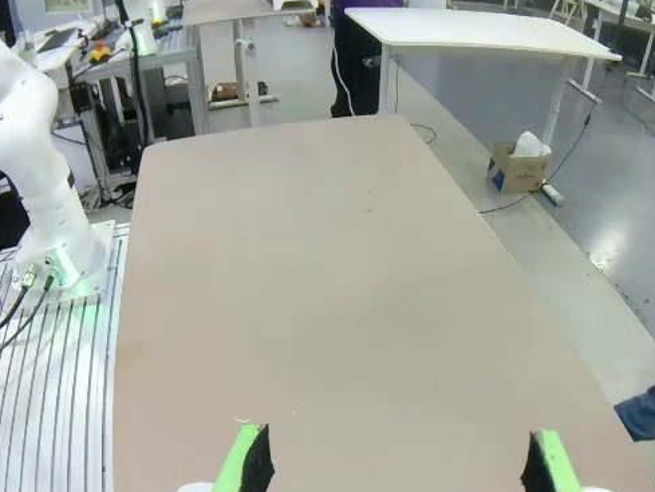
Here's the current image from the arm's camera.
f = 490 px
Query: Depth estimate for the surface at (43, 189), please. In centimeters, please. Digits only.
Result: 76.8
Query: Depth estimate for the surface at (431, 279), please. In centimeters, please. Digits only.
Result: 68.8
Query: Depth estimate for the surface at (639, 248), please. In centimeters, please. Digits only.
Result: 214.0
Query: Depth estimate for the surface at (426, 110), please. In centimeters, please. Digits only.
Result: 331.8
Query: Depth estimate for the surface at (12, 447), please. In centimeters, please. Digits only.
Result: 61.6
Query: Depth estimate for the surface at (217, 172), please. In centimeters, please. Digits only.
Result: 93.7
